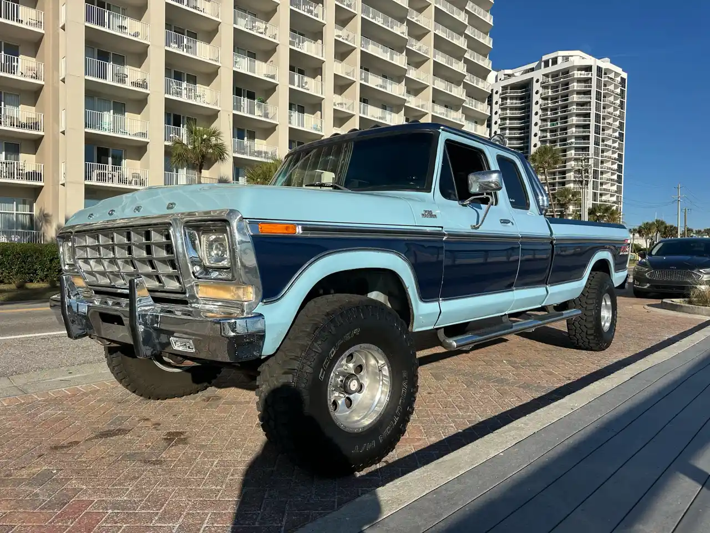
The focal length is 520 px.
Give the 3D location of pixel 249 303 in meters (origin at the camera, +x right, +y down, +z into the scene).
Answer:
(-0.55, 0.19, 2.71)

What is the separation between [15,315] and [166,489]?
9268 mm

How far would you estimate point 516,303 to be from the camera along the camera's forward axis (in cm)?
498

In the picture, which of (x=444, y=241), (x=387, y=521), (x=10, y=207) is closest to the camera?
(x=387, y=521)

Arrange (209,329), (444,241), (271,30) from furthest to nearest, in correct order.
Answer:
(271,30) > (444,241) > (209,329)

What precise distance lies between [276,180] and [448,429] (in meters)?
2.83

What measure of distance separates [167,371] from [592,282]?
4969 millimetres

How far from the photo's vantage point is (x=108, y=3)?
26.0 meters

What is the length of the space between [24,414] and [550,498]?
12.8 feet

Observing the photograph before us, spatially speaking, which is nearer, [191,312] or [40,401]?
[191,312]

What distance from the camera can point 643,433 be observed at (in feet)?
10.7

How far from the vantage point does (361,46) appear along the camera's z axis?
126ft

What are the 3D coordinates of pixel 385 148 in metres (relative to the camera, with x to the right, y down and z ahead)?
(0.25, -0.99, 4.41)

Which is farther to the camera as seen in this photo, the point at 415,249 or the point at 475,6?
the point at 475,6

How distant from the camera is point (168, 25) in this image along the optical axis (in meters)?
28.3

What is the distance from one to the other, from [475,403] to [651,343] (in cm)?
428

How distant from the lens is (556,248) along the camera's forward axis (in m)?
5.53

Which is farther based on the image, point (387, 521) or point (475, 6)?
point (475, 6)

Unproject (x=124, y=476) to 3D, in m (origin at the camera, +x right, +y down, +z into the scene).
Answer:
(-1.34, 1.22, 3.05)

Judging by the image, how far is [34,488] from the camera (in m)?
2.90

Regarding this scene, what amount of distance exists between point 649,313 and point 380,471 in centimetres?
965

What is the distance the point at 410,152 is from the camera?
4.30 meters

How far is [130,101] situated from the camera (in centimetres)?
2705
